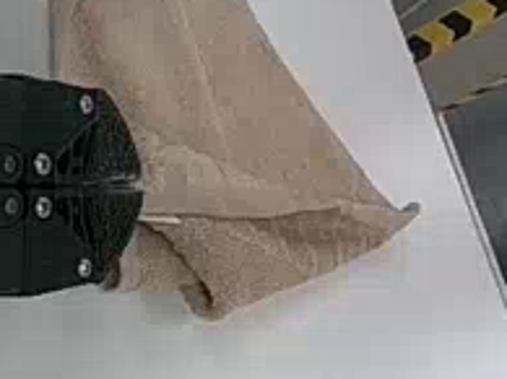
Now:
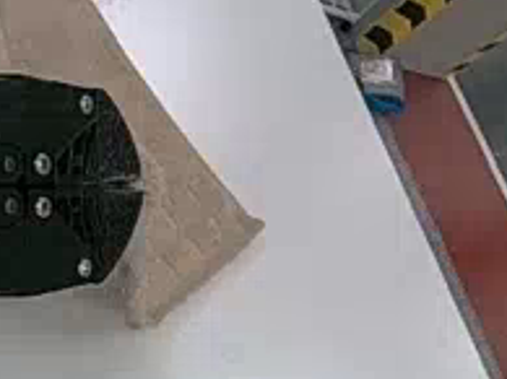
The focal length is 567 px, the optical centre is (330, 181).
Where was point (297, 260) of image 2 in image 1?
[404, 315]
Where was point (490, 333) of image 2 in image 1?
hidden
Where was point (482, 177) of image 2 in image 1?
hidden
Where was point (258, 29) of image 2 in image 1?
[355, 51]
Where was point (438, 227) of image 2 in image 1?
hidden
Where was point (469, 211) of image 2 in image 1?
hidden
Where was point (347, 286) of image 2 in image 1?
[446, 347]
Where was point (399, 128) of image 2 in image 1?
hidden
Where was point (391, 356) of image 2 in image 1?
out of view
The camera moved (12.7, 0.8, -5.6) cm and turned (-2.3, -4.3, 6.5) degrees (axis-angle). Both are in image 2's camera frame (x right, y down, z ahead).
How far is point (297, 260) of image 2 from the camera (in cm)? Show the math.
Match in image 1: (404, 315)
Lens distortion: small
Corrected for the turn = (404, 315) rotated by (2.3, 4.3, -6.5) degrees = (460, 281)
Parallax in x = 460 − 297 = 163 px
Pixels from centre = 460 − 330 = 130 px
Depth = (focal length × move right − pixels from centre × move ahead) / parallax = (567 × 12.7 − 130 × (-5.6)) / 163 = (7200.9 − (-728)) / 163 = 7928.9 / 163 = 48.6 cm
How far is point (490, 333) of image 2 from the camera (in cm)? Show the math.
Match in image 1: hidden, so can't triangulate
Depth ≈ 233.2 cm
